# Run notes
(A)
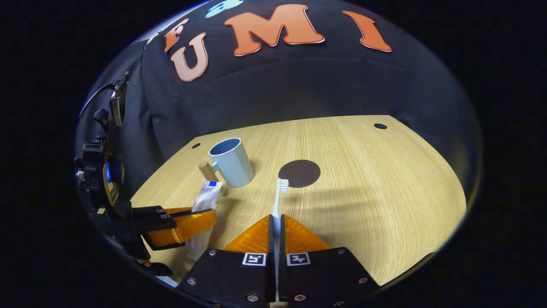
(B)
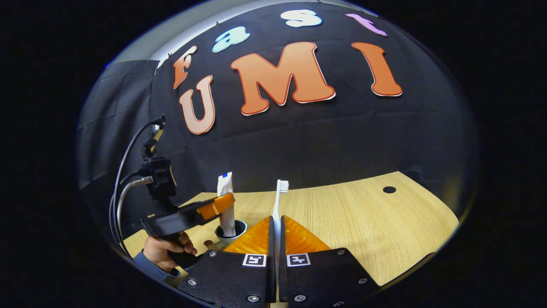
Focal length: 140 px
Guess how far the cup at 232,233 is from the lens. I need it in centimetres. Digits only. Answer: 23.6
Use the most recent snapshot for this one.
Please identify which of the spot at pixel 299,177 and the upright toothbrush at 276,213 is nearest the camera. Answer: upright toothbrush at 276,213
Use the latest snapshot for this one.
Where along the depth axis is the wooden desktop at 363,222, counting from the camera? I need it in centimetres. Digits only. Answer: 25.6
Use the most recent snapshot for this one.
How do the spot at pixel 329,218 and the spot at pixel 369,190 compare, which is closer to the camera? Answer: spot at pixel 329,218
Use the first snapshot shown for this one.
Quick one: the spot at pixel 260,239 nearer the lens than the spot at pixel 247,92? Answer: yes
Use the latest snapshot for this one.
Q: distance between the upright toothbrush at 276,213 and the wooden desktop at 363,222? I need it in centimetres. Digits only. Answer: 27.4
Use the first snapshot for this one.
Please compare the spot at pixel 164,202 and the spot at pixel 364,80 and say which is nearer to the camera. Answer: spot at pixel 164,202
